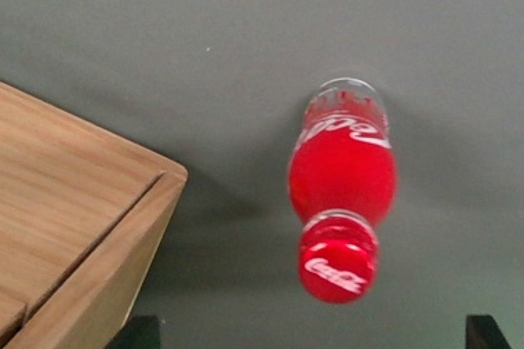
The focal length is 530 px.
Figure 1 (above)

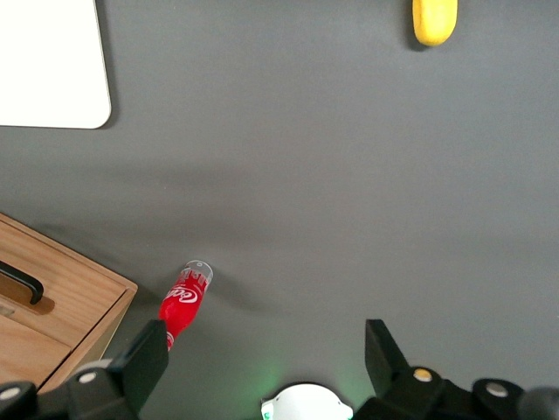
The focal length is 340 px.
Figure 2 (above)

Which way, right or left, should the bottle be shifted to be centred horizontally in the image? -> Right.
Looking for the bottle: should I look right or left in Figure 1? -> Right.
